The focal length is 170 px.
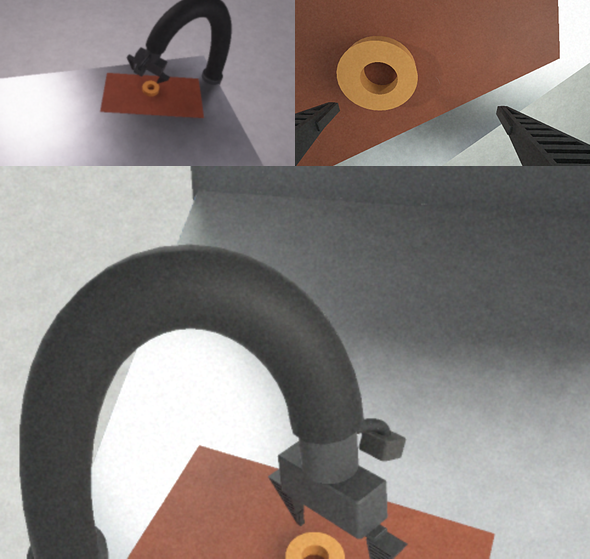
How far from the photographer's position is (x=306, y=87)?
0.15 m

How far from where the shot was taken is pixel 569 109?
1.54m

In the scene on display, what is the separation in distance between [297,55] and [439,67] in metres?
0.13

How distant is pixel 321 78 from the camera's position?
6.04 inches

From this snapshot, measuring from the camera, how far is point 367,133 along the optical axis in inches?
7.58

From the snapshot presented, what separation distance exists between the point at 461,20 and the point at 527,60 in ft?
0.31

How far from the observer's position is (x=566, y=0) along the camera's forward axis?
17.5 centimetres

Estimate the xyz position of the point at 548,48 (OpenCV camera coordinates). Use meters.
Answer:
(0.122, -0.039, 0.195)

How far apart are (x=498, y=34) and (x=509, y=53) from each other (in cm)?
2.7

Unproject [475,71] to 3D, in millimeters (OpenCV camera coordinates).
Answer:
(37, -13, 187)

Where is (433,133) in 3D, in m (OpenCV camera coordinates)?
(-0.011, 0.066, 0.217)

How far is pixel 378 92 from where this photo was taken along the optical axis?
0.16 metres

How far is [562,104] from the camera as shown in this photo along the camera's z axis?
4.883ft

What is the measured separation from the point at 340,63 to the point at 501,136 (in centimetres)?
158.0

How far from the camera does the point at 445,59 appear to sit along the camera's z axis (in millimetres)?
173

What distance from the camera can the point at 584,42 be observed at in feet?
0.67

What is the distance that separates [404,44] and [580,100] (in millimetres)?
1867
